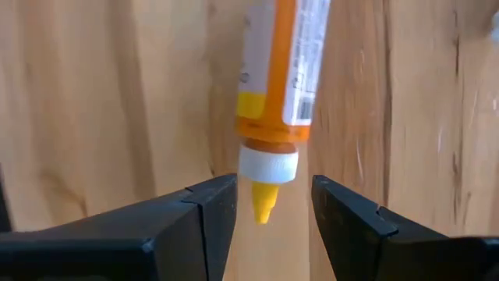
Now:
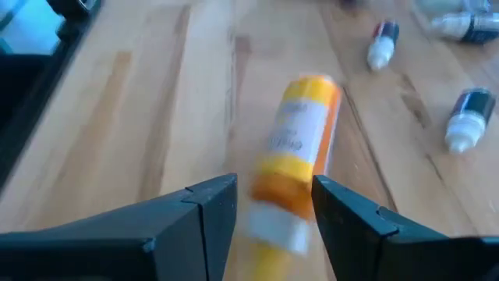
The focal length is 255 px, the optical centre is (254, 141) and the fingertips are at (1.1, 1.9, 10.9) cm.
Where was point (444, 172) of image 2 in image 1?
[464, 67]
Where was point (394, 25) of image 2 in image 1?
out of view
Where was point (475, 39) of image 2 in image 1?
out of view
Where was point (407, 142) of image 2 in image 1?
[439, 18]
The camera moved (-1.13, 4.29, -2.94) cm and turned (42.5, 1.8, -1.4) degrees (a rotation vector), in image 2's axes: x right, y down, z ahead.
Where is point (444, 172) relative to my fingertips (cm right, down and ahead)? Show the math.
Match in image 1: (464, 67)
Lens distortion: small
Corrected for the turn = (464, 67) rotated by (-42.5, -1.8, 1.4) degrees = (466, 272)
Parallax in y = 272 - 172 = 100 px
Pixels from centre = 272 - 141 = 131 px
Depth = (focal length × move down - pixels from centre × move ahead) / parallax = (255 × 4.29 - 131 × (-2.94)) / 100 = (1093.95 - (-385.14)) / 100 = 1479.09 / 100 = 14.8 cm
Right of the camera = (x - centre x) × depth / focal length = (444 - 254) × 14.8 / 255 = 11.0 cm
Down from the camera = (y - centre y) × depth / focal length = (172 - 141) × 14.8 / 255 = 1.8 cm
Offset = (right, down, depth) - fingertips = (11.0, 1.8, 14.8) - (1.1, 1.9, 10.9) = (9.9, -0.1, 3.9) cm
Between the fingers? no
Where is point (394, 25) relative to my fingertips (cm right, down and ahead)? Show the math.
Match in image 1: out of view, so can't triangulate
Estimated depth ≈ 20.2 cm
Right of the camera ≈ 11.2 cm
Down from the camera ≈ -9.3 cm
Offset = (right, down, depth) - fingertips = (11.2, -9.3, 20.2) - (1.1, 1.9, 10.9) = (10.1, -11.2, 9.3) cm
Between the fingers? no
